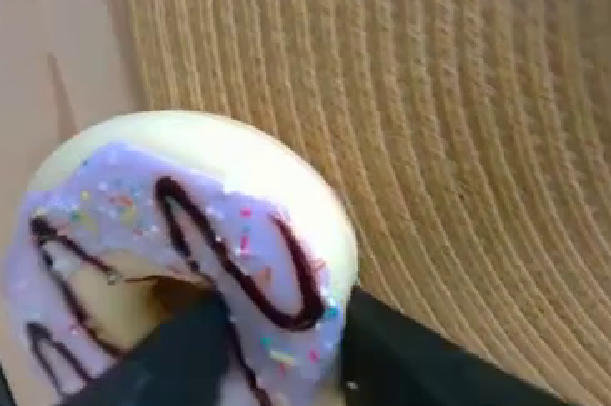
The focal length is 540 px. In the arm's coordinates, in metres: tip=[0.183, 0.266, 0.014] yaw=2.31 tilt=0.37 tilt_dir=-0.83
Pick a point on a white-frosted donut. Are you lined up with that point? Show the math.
White-frosted donut: at (182, 258)
Going straight down, the gripper lands at: (289, 318)
Error right in the picture ≈ -0.014 m
Error up in the picture ≈ 0.019 m
Picture right, in the arm's axes = (cos(yaw), sin(yaw)) = (cos(2.31), sin(2.31)) = (-0.674, 0.739)
Picture up, in the arm's axes = (-sin(yaw), cos(yaw)) = (-0.739, -0.674)
Move = error right × picture right + error up × picture up = -0.014 × (-0.674, 0.739) + 0.019 × (-0.739, -0.674) = (-0.005, -0.023) m
Target = tip + move = (0.183, 0.266) + (-0.005, -0.023) = (0.178, 0.243) m
Distance to move = √((-0.005)² + (-0.023)²) = 0.024 m
Lined up (within 0.02 m)? 0.024 ≥ 0.02, so no
